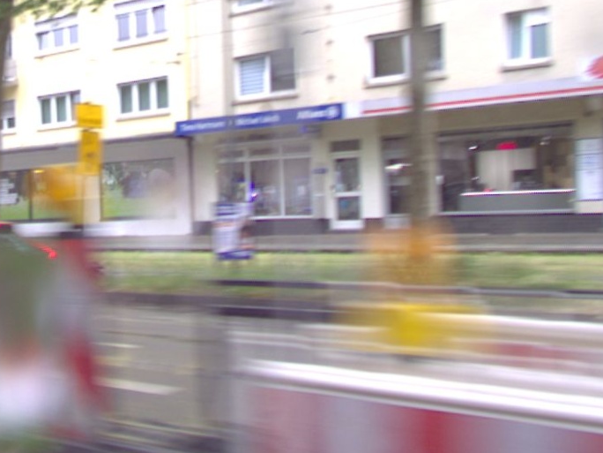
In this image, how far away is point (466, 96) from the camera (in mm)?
24021

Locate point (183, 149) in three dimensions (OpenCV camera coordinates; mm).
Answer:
(-3956, -2500, 29466)

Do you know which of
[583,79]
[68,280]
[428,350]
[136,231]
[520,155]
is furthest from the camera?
[136,231]

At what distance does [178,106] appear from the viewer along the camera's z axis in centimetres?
2947

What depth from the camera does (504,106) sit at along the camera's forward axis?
78.0ft

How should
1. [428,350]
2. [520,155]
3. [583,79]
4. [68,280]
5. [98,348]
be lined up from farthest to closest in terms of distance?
[520,155] > [583,79] > [428,350] > [98,348] > [68,280]

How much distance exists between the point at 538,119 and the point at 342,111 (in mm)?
4958

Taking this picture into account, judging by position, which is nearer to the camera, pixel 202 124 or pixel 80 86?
pixel 202 124

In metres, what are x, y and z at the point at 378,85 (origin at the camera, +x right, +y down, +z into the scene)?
(2.09, -3.95, 26.40)

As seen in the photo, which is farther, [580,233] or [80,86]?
[80,86]

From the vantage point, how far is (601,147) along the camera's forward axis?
77.8 feet

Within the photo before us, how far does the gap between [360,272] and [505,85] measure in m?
14.2

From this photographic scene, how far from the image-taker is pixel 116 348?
28.9 feet

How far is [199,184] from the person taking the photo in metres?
29.2

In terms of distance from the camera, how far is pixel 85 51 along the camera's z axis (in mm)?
31319

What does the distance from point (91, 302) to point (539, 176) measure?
2545 cm

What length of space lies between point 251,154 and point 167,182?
2.95 meters

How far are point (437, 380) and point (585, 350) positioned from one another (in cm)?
188

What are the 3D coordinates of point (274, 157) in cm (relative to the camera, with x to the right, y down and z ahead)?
(-108, -250, 3349)

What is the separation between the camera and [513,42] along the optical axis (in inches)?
974

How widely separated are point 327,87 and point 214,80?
158 inches

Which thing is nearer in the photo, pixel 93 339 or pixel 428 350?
pixel 93 339

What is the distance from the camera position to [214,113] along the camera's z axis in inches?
1135
